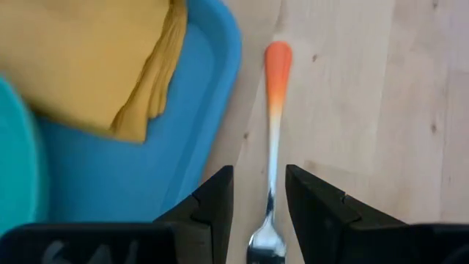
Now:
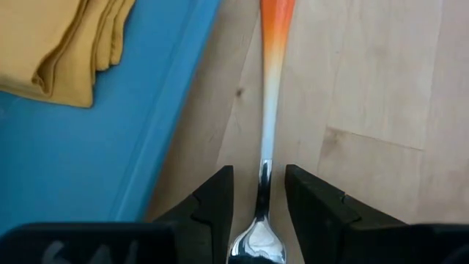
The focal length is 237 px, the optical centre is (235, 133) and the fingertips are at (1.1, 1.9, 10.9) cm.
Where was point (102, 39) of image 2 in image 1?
[154, 97]
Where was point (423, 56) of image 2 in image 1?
[371, 112]
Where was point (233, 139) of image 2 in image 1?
[242, 167]
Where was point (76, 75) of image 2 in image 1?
[136, 121]
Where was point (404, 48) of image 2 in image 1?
[358, 105]
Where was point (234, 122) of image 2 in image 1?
[242, 155]
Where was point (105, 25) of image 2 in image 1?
[156, 87]
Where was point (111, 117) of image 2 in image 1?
[157, 151]
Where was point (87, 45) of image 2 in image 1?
[145, 100]
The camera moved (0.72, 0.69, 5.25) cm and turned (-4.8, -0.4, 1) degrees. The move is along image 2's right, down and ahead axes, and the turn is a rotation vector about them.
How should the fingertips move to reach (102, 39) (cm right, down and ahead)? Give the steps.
In image 1: (154, 97)
Lens distortion: small
Corrected for the turn = (154, 97) rotated by (4.8, 0.4, -1) degrees = (154, 78)
Disparity in x = 154 - 102 = 52 px
Pixels from centre = 154 - 235 = -81 px
Depth = (focal length × move right - pixels from centre × move ahead) / disparity = (237 × 0.72 - (-81) × 5.25) / 52 = (170.64 - (-425.25)) / 52 = 595.89 / 52 = 11.5 cm
Right of the camera = (x - centre x) × depth / focal length = (102 - 235) × 11.5 / 237 = -6.5 cm
Down from the camera = (y - centre y) × depth / focal length = (39 - 133) × 11.5 / 237 = -4.6 cm
From the fingertips = (right, down, depth) - fingertips = (-6.5, -4.6, 11.5) - (1.1, 1.9, 10.9) = (-7.6, -6.5, 0.6) cm
Between the fingers? no
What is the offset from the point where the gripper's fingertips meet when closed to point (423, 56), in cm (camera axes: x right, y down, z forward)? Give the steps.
In image 1: (371, 112)
Lens distortion: small
Corrected for the turn = (371, 112) rotated by (4.8, 0.4, -1) degrees = (374, 89)
Disparity in x = 374 - 423 = -49 px
Pixels from centre = 374 - 235 = 139 px
Depth = (focal length × move right - pixels from centre × move ahead) / disparity = (237 × 0.72 - 139 × 5.25) / (-49) = (170.64 - 729.75) / (-49) = -559.11 / (-49) = 11.4 cm
Right of the camera ≈ 9.2 cm
Down from the camera ≈ -3.7 cm
From the fingertips = (right, down, depth) - fingertips = (9.2, -3.7, 11.4) - (1.1, 1.9, 10.9) = (8.1, -5.6, 0.5) cm
Between the fingers? no
